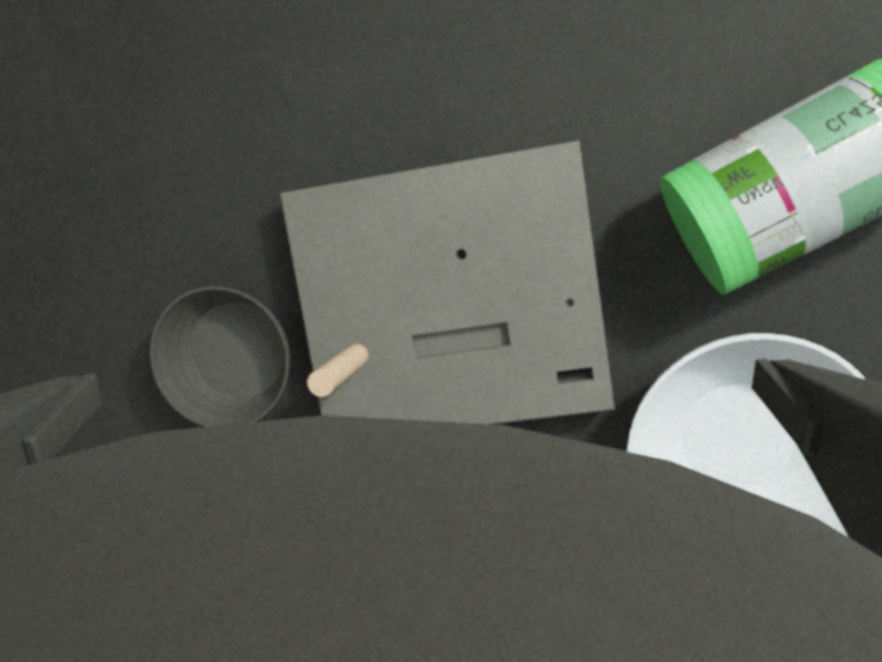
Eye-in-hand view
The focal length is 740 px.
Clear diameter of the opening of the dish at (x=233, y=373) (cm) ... 7
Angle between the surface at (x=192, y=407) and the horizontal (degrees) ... 72
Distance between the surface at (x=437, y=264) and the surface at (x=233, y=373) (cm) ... 13
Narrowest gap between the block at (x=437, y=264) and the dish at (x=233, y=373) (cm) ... 1
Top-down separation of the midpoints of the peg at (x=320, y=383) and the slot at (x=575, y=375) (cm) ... 11
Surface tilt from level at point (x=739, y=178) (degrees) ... 30
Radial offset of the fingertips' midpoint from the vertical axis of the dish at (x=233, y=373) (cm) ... 15
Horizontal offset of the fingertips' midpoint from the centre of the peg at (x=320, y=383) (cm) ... 9
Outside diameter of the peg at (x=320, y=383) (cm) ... 1
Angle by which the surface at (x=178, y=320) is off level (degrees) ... 67
